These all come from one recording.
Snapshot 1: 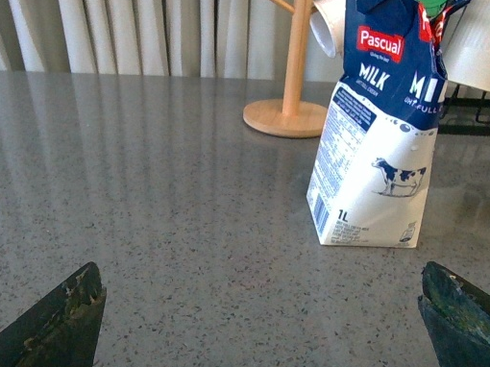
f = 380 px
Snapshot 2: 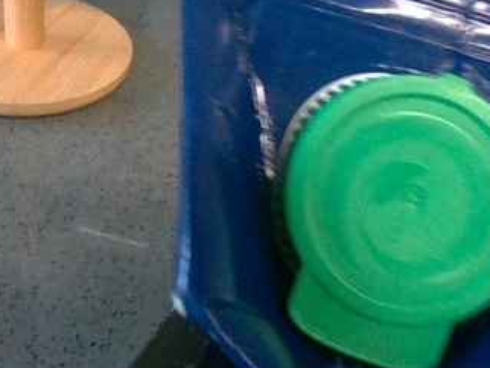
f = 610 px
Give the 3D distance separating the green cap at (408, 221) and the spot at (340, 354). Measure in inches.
0.8
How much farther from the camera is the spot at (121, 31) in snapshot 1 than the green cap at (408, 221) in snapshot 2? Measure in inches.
24.3
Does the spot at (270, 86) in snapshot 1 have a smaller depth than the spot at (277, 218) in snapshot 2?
No.
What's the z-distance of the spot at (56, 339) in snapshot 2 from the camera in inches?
9.7
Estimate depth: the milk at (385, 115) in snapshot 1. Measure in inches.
9.6
